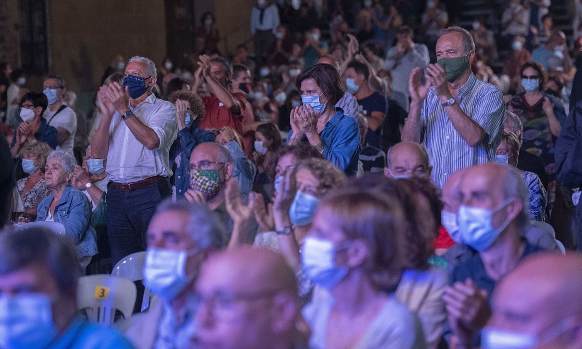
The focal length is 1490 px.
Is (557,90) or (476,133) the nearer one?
(476,133)

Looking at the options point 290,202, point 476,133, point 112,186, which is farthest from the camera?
point 112,186

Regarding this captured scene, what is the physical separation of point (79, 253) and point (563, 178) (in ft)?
11.2

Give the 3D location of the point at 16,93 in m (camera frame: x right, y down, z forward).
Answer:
(-3.87, -1.14, 21.00)

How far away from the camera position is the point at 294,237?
632cm

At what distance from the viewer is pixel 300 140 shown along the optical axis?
27.2 ft

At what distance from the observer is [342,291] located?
4.36 m

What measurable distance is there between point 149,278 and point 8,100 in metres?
16.3

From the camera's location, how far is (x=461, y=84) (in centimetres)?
829

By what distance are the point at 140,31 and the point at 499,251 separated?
23.4m

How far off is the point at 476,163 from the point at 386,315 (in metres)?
3.96

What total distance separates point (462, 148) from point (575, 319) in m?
4.79

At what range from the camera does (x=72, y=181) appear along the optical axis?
10953 mm

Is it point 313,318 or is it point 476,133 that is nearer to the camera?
point 313,318

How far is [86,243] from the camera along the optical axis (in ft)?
31.4

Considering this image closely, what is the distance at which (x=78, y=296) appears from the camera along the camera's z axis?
680 cm

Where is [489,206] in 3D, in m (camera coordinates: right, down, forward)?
(0.67, 0.11, 5.03)

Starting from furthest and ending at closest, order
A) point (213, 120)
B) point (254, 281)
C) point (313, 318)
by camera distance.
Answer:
point (213, 120) → point (313, 318) → point (254, 281)

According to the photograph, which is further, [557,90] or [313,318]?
[557,90]

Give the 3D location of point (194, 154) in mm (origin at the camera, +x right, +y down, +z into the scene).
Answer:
(-508, -106, 7836)

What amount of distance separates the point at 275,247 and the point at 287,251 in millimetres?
387

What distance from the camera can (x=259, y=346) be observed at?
148 inches

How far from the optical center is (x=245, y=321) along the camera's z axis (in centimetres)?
373
